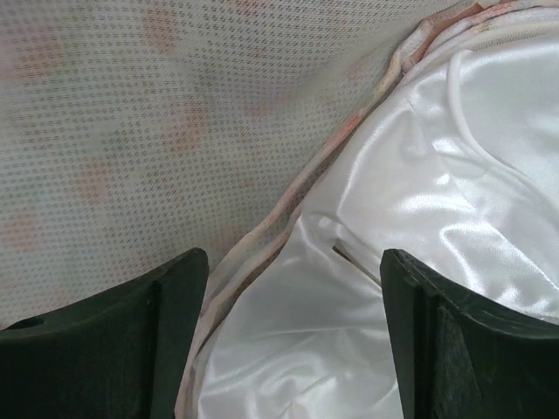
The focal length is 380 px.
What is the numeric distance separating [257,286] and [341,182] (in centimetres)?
6.5

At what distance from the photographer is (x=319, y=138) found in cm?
20.1

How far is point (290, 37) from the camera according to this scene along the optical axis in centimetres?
16.1

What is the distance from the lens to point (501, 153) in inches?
6.70

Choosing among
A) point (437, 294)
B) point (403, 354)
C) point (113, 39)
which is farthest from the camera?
point (113, 39)

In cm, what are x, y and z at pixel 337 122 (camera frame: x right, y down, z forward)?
(3.1, -4.6, 19.8)

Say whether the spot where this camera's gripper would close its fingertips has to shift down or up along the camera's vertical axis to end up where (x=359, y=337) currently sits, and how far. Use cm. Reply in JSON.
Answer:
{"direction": "down", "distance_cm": 4.7}

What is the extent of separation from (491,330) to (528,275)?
0.135 meters

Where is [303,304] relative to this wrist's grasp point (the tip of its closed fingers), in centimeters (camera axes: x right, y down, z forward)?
(0.6, 2.8, 3.5)

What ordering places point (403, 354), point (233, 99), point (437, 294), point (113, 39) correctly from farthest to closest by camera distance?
point (233, 99), point (113, 39), point (403, 354), point (437, 294)

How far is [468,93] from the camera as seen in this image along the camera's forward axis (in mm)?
169

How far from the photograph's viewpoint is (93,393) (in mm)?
72

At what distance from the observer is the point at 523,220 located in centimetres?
17.5

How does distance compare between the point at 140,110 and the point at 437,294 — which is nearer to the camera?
the point at 437,294

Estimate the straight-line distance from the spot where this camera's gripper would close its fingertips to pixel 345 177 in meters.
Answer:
0.046

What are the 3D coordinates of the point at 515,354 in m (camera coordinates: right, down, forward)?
(0.036, 0.022, 0.054)

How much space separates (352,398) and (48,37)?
0.212m

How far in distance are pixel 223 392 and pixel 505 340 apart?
16.5cm

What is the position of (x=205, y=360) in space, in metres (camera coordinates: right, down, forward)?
(-0.037, 0.078, 0.198)

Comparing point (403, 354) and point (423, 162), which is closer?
point (403, 354)

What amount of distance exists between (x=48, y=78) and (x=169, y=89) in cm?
4.8

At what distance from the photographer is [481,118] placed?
6.65 inches

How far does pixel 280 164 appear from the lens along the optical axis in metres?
0.206

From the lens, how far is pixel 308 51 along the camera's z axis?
16.7cm

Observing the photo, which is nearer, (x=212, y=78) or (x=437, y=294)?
(x=437, y=294)

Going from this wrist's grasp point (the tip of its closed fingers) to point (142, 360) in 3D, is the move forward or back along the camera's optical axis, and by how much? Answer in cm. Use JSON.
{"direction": "back", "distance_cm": 5.6}

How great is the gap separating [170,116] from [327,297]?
115 mm
